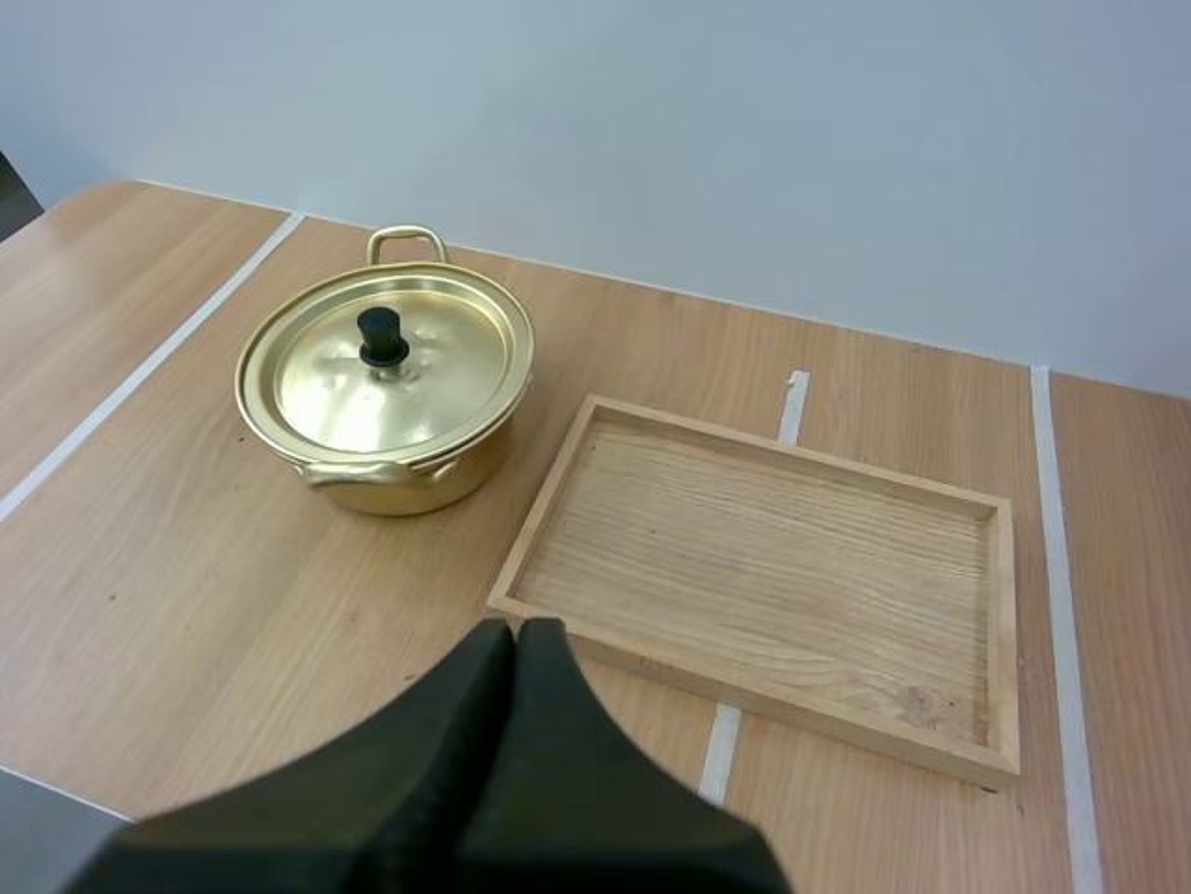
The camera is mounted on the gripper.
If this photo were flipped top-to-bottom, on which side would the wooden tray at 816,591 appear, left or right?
Right.
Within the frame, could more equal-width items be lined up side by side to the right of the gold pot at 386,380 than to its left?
Yes.
